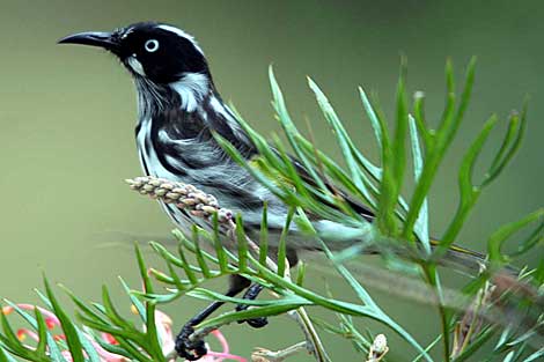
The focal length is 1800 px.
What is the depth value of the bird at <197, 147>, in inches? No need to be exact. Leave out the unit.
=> 19
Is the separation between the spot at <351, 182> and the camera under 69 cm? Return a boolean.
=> True
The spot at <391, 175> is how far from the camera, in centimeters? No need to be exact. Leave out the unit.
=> 26
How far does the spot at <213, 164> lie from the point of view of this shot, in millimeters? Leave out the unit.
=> 485
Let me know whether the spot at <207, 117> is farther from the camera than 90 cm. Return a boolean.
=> False
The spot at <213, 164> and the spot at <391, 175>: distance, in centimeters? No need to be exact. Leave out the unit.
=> 23
